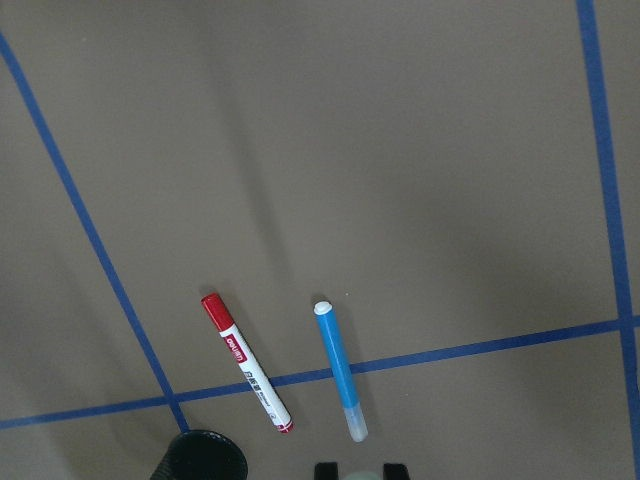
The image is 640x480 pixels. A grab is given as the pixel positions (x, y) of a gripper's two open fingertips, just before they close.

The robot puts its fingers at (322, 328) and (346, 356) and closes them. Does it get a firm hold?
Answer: No

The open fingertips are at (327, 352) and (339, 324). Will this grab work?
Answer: No

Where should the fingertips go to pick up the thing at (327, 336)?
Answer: [[323, 375], [363, 369]]

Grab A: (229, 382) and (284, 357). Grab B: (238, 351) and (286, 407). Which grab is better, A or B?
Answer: A

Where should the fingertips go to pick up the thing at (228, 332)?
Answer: [[235, 368], [268, 355]]

